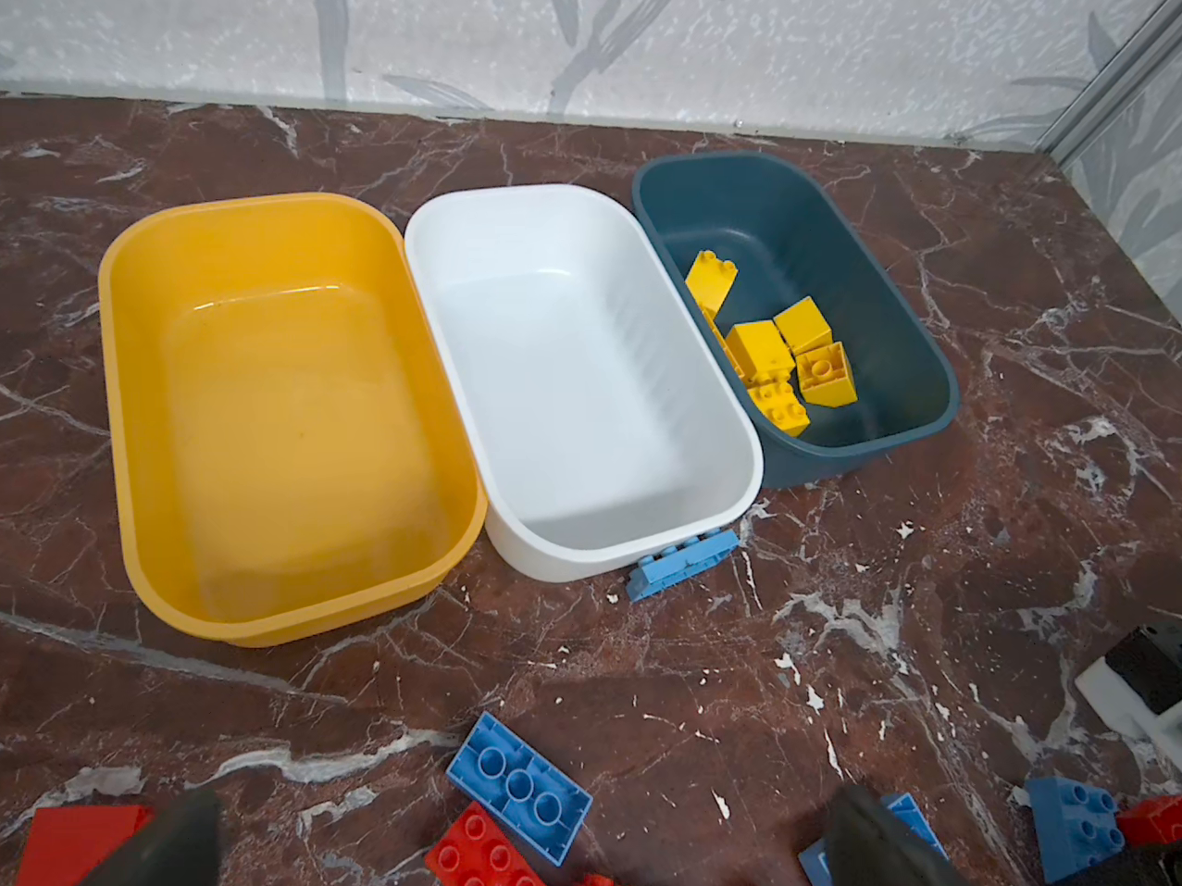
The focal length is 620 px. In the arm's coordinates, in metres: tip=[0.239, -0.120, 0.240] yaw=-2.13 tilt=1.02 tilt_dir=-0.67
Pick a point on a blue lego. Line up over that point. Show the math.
Blue lego: pixel (534, 800)
Going straight down, the gripper lands at: (427, 859)
Offset right in the picture ≈ 0.049 m
Offset up in the picture ≈ 0.023 m
Picture right, in the arm's axes = (cos(yaw), sin(yaw)) = (cos(-2.13), sin(-2.13)) = (-0.531, -0.848)
Picture up, in the arm's axes = (-sin(yaw), cos(yaw)) = (0.848, -0.531)
Move = offset right × picture right + offset up × picture up = 0.049 × (-0.531, -0.848) + 0.023 × (0.848, -0.531) = (-0.007, -0.054) m
Target = tip + move = (0.239, -0.120) + (-0.007, -0.054) = (0.232, -0.174) m
Length of the move = √((-0.007)² + (-0.054)²) = 0.054 m
Already lined up (within 0.02 m)? 0.054 ≥ 0.02, so no
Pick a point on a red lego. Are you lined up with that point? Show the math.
Red lego: pixel (479, 865)
Going straight down, the gripper lands at: (427, 859)
Offset right in the picture ≈ 0.023 m
Offset up in the picture ≈ -0.002 m
Picture right, in the arm's axes = (cos(yaw), sin(yaw)) = (cos(-2.13), sin(-2.13)) = (-0.531, -0.848)
Picture up, in the arm's axes = (-sin(yaw), cos(yaw)) = (0.848, -0.531)
Move = offset right × picture right + offset up × picture up = 0.023 × (-0.531, -0.848) + (-0.002) × (0.848, -0.531) = (-0.014, -0.018) m
Target = tip + move = (0.239, -0.120) + (-0.014, -0.018) = (0.225, -0.138) m
Length of the move = √((-0.014)² + (-0.018)²) = 0.023 m
Lined up (within 0.02 m)? 0.023 ≥ 0.02, so no
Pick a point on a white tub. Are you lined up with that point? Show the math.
White tub: pixel (620, 460)
Going straight down, the gripper lands at: (427, 859)
Offset right in the picture ≈ 0.111 m
Offset up in the picture ≈ 0.209 m
Picture right, in the arm's axes = (cos(yaw), sin(yaw)) = (cos(-2.13), sin(-2.13)) = (-0.531, -0.848)
Picture up, in the arm's axes = (-sin(yaw), cos(yaw)) = (0.848, -0.531)
Move = offset right × picture right + offset up × picture up = 0.111 × (-0.531, -0.848) + 0.209 × (0.848, -0.531) = (0.118, -0.205) m
Target = tip + move = (0.239, -0.120) + (0.118, -0.205) = (0.357, -0.325) m
Length of the move = √(0.118² + (-0.205)²) = 0.237 m
Lined up (within 0.02 m)? 0.237 ≥ 0.02, so no
